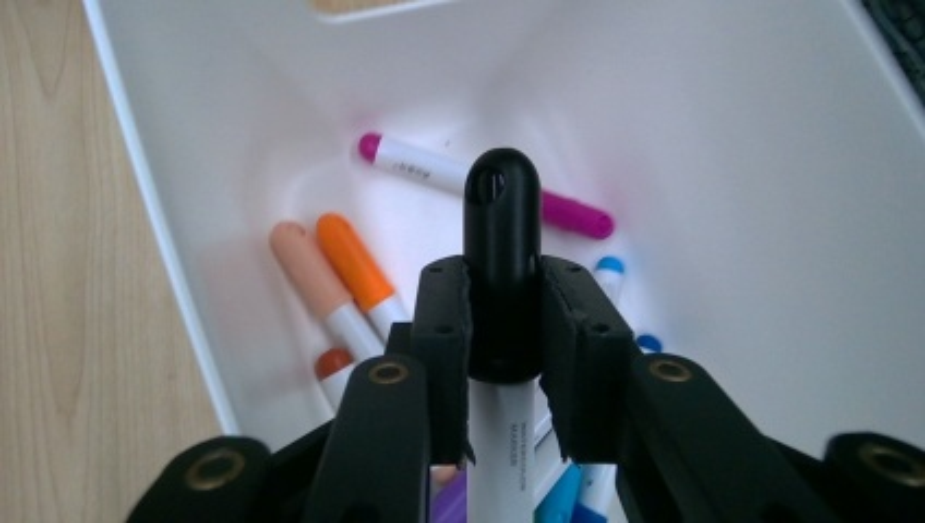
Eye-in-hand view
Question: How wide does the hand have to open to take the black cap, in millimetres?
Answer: It's about 15 mm across.

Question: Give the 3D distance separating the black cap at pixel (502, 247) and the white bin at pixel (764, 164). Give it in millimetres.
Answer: About 130 mm, straight-line.

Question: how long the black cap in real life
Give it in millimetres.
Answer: It's 50 mm long.

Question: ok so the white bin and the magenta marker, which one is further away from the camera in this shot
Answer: I'd go with the magenta marker.

